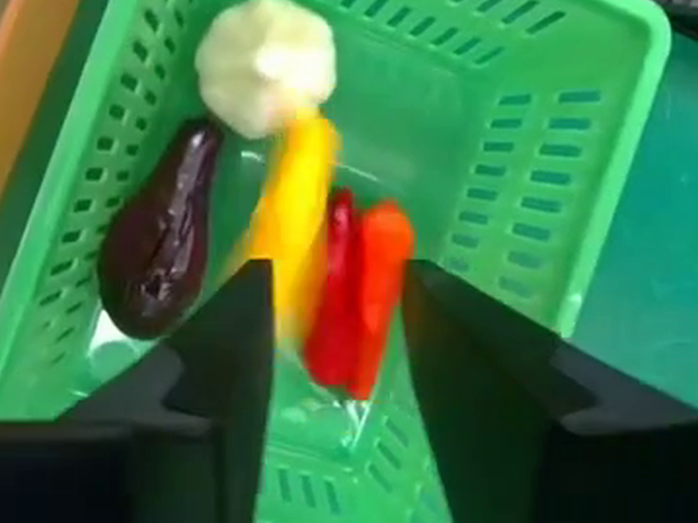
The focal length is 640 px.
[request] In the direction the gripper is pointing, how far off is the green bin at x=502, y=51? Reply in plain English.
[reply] 0.075 meters forward.
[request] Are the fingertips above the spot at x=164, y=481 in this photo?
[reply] Yes.
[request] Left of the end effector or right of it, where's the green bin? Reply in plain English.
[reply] Looks like right.
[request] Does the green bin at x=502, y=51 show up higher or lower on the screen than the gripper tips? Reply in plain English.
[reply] In the image, the green bin at x=502, y=51 appears higher than the gripper tips.
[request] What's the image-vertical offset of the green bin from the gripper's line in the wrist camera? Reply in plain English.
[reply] Shift 0.030 meters up to line up.
